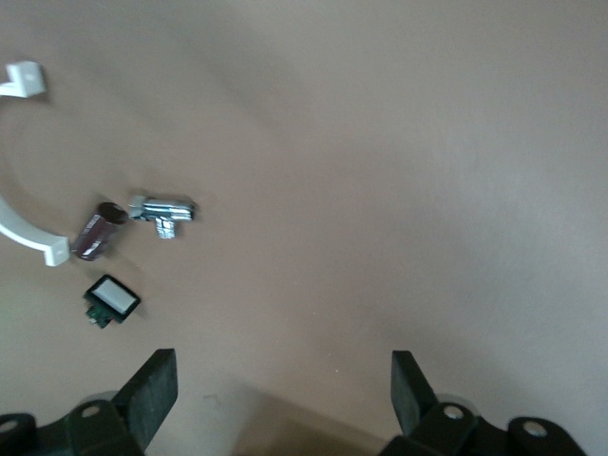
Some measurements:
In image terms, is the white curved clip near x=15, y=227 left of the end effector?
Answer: yes
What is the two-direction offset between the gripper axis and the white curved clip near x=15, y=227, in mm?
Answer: 296 left, 48 up
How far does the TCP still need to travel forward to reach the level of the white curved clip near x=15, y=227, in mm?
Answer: 223
